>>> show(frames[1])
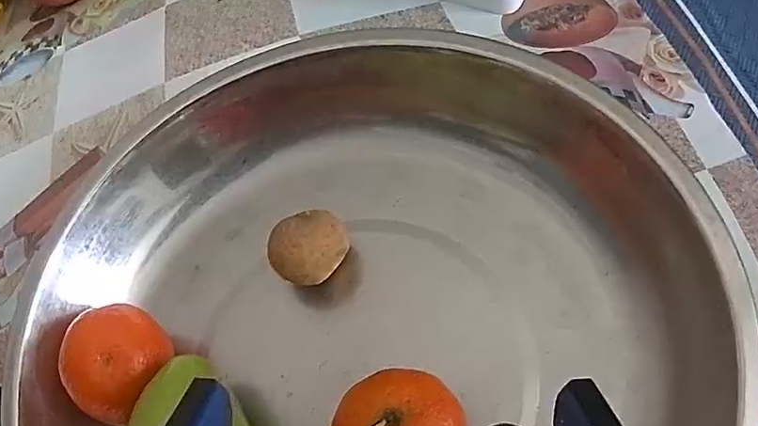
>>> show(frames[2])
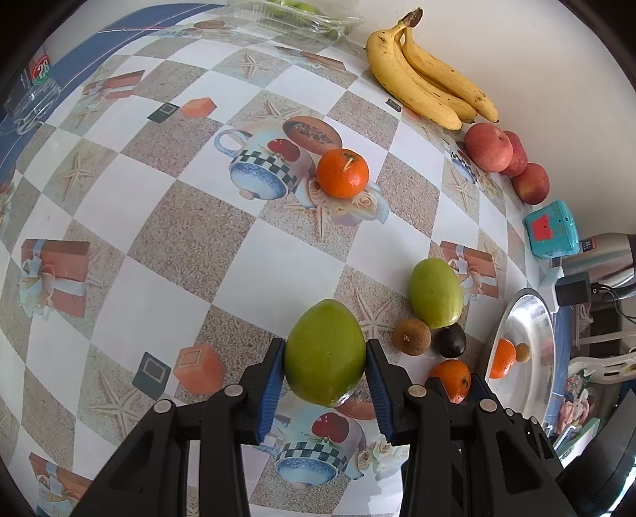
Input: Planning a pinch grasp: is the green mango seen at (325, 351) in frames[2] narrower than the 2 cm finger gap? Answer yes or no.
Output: No.
